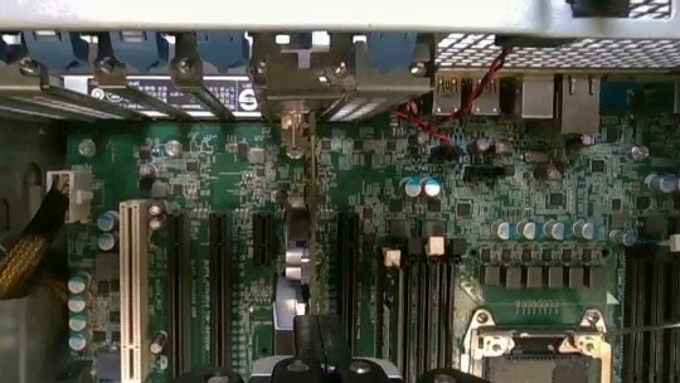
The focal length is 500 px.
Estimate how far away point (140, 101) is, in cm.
16.8
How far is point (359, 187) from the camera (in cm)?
24.1
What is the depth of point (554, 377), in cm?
24.3
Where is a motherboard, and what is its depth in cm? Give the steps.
Location: (470, 248)
Edge pixels: (69, 255), (627, 255)
Size in pixels = 627 - 69 = 558 px
Actual size ≈ 27.5 cm
Depth = focal length · actual size / size in pixels = 500 · 27.5 / 558 = 24.6 cm
